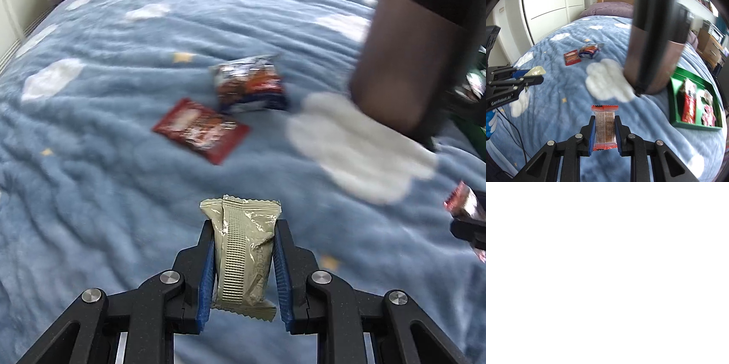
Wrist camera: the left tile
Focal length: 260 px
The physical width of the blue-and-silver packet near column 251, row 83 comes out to 68 mm.
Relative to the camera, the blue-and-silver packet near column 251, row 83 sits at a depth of 254 mm.
